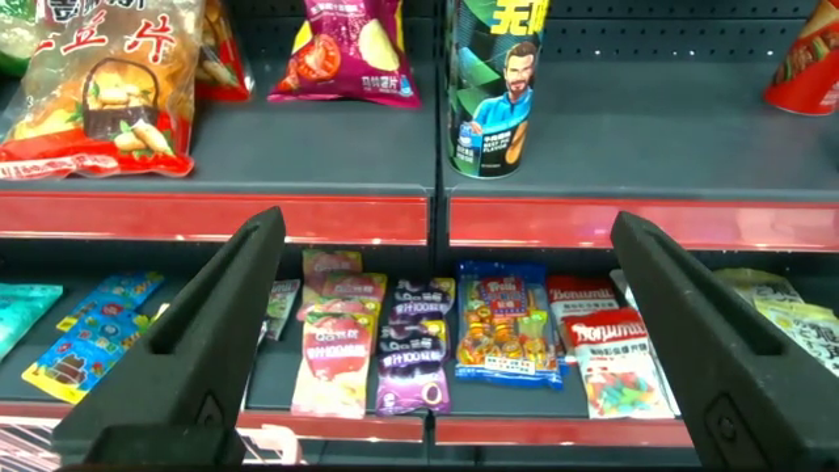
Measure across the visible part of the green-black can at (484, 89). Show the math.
Real span ~ 6.4 cm
Endpoints: (448, 89), (532, 89)
Span in pixels = 532 - 448 = 84 px
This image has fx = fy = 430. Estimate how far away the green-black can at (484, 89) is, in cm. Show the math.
Depth = focal length * real span / span in pixels = 430 * 6.4 / 84 = 32.8 cm
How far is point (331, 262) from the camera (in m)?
0.82
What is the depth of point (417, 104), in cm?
46.7
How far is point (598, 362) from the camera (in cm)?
67.1
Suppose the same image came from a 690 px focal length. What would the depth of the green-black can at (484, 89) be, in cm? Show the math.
Depth = focal length * real span / span in pixels = 690 * 6.4 / 84 = 52.6 cm
